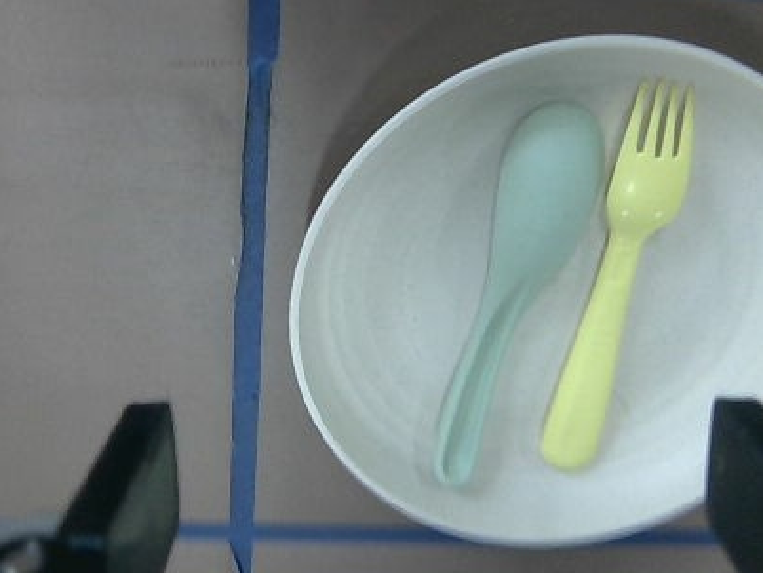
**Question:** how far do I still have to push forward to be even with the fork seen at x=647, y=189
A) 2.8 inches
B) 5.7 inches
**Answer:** B) 5.7 inches

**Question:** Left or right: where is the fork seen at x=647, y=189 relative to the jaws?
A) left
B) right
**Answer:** B) right

